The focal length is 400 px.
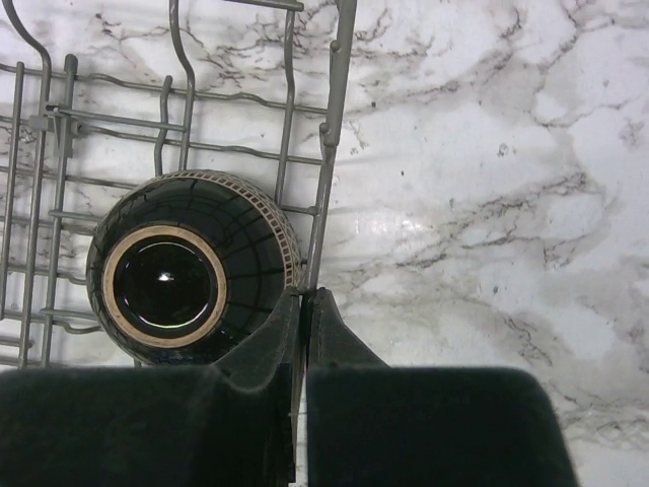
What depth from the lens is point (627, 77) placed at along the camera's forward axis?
236 mm

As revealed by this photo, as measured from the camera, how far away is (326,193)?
23.7cm

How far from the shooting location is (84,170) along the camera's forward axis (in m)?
0.238

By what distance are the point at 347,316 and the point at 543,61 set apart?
0.634 feet

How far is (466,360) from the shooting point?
0.246 meters

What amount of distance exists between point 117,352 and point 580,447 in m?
0.297

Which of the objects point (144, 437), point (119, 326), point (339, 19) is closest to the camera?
point (144, 437)

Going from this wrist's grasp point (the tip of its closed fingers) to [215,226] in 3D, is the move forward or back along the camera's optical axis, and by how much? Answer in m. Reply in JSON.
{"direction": "forward", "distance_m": 0.028}

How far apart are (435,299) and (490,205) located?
66 millimetres

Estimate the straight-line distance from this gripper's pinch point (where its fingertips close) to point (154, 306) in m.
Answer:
0.076

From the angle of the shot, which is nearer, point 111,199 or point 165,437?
point 165,437

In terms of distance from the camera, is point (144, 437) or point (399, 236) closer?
point (144, 437)

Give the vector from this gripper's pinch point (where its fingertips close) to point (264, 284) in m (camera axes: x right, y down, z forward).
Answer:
(-0.023, -0.002, 0.034)

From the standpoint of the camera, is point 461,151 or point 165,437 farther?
point 461,151

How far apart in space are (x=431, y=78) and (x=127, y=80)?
182mm

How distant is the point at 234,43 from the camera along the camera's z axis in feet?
0.772

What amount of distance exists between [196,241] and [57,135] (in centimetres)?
13.8

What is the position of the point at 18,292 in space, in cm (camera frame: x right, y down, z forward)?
(-19.1, 2.9, 24.3)

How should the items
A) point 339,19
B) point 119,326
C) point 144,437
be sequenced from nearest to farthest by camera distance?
1. point 144,437
2. point 119,326
3. point 339,19

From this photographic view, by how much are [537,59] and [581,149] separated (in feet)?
0.198

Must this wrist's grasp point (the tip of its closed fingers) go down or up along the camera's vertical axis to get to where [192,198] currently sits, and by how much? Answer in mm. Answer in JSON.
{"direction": "up", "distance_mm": 41}

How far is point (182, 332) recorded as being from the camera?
0.574 ft

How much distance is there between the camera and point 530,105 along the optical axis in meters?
0.237

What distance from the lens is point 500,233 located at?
241mm

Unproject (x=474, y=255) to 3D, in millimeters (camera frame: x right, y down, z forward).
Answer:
(89, 5, 242)

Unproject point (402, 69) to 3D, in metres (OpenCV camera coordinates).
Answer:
(0.044, -0.105, 0.236)

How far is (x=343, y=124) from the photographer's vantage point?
0.779 feet
